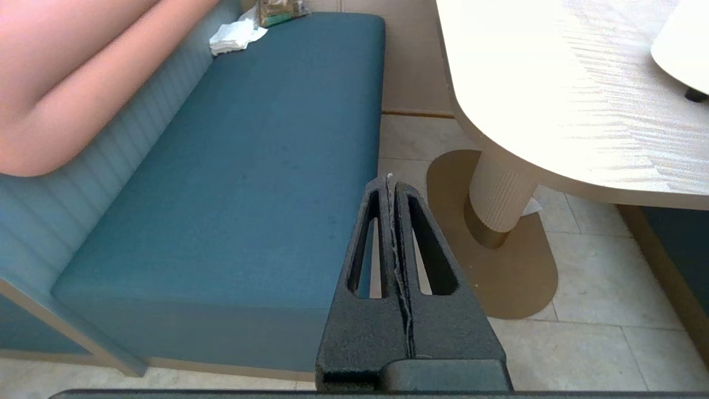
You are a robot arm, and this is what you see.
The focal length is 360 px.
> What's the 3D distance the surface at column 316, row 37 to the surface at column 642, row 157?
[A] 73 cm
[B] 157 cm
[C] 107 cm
[C] 107 cm
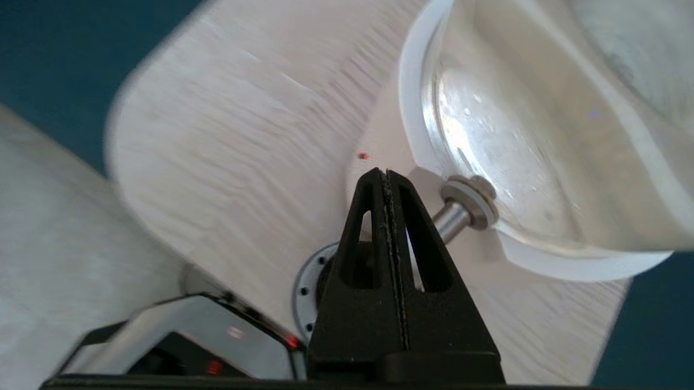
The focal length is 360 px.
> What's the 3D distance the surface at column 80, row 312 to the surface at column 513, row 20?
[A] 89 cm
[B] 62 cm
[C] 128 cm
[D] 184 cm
[C] 128 cm
